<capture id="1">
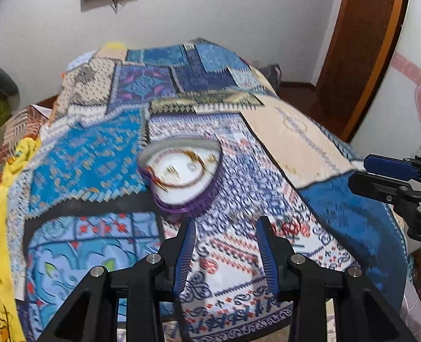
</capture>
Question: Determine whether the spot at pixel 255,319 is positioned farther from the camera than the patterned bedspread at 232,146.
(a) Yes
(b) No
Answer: b

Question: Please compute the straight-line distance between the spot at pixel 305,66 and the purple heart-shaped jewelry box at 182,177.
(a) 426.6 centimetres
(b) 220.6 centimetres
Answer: b

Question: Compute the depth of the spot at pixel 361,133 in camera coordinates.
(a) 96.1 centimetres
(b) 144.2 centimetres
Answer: a

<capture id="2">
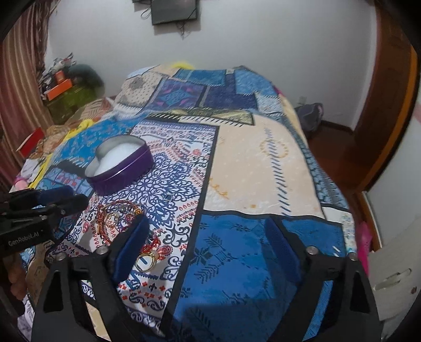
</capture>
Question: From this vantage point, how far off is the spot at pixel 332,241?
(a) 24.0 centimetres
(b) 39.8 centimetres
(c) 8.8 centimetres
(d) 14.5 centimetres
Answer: d

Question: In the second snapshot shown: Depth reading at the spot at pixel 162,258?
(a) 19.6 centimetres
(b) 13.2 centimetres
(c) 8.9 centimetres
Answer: b

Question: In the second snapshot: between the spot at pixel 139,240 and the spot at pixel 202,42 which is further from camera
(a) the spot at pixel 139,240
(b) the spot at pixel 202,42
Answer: b

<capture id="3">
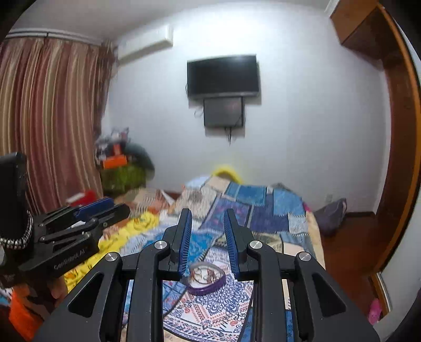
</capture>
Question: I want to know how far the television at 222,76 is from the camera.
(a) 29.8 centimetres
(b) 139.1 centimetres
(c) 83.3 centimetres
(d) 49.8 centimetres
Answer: b

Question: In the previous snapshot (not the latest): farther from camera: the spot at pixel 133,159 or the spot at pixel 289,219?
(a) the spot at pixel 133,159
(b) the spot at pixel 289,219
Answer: a

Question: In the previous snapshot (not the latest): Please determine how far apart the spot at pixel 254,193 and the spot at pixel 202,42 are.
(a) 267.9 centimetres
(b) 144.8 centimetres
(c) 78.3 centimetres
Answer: b

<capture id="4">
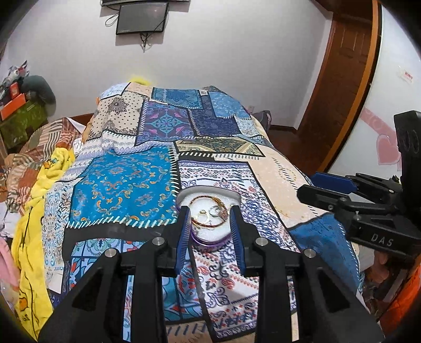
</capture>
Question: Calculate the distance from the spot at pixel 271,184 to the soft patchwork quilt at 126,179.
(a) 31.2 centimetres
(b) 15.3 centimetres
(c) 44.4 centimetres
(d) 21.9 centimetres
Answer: a

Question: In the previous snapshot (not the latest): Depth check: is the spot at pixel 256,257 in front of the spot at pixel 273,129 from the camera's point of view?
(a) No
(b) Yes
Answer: b

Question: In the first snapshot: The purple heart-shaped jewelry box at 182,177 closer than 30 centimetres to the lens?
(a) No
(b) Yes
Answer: b

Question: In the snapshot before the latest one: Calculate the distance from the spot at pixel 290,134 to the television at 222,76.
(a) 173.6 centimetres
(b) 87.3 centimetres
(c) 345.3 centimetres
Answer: b

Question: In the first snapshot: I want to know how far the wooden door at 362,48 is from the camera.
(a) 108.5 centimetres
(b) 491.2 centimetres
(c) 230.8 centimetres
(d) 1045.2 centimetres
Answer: a

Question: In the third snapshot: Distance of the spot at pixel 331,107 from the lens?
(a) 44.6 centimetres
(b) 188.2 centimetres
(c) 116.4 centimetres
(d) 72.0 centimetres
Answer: c

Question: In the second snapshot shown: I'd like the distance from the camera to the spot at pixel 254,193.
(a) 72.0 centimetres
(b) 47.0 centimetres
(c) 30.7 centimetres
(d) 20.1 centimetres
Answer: d

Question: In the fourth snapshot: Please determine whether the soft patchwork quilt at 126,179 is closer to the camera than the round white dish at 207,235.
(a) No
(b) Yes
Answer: a

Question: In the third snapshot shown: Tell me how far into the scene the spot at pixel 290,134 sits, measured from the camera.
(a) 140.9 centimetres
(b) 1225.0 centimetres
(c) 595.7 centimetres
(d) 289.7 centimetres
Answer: a

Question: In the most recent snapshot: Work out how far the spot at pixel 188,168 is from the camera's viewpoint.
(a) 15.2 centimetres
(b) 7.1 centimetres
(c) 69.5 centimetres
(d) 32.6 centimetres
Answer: d

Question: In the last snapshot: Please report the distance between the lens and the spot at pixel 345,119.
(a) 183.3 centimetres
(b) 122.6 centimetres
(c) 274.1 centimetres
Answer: b

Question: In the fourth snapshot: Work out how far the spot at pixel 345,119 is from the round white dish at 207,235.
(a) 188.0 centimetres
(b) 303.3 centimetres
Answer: a

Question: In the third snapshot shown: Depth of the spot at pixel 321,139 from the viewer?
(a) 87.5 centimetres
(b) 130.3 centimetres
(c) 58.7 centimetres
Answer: b

